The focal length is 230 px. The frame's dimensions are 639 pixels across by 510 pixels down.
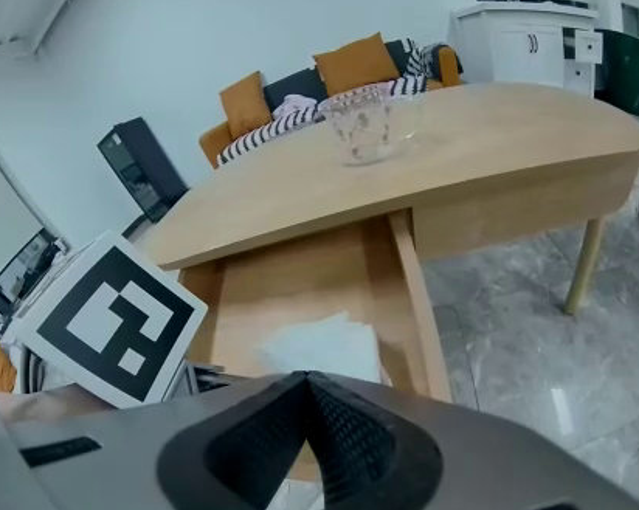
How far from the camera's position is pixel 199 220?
36.5 centimetres

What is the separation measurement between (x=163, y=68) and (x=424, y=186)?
2.536 metres

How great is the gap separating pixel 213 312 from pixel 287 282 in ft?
0.471

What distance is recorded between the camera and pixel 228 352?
0.311 m

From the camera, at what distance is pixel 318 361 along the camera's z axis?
8.40 inches

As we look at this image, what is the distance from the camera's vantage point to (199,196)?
19.48 inches

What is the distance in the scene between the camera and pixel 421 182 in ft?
0.722

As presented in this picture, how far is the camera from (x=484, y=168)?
0.202 m

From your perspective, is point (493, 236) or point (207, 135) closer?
point (493, 236)

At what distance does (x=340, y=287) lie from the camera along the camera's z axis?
307mm

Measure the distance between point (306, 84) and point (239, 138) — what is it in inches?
26.56

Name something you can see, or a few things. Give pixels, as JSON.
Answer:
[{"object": "glass bowl", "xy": [365, 130]}]

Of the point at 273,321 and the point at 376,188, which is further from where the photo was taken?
the point at 273,321

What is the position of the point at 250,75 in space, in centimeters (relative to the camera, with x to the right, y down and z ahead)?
(-54.7, -146.5, 158.5)

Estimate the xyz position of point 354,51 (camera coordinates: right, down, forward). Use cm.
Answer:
(25.6, -142.1, 133.7)

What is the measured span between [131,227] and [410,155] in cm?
328.8

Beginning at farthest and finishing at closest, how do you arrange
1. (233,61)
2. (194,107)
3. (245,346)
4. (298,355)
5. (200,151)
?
(200,151)
(194,107)
(233,61)
(245,346)
(298,355)

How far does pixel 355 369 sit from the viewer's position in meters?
0.202
